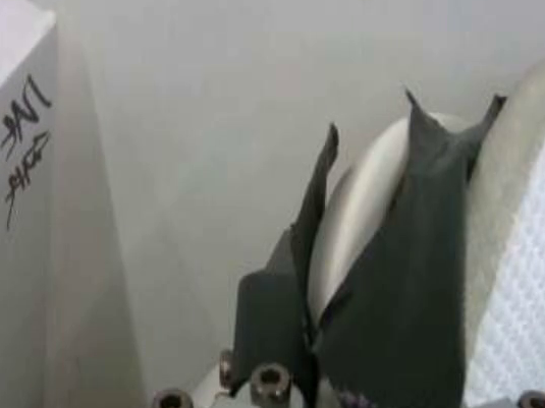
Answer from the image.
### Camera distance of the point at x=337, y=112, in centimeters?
16.6

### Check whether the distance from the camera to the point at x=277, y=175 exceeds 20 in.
No.

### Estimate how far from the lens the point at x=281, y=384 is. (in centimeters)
9.6

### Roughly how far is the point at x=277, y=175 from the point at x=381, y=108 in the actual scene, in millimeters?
42

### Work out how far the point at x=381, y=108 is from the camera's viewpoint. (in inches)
6.4

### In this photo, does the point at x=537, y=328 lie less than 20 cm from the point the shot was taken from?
Yes.

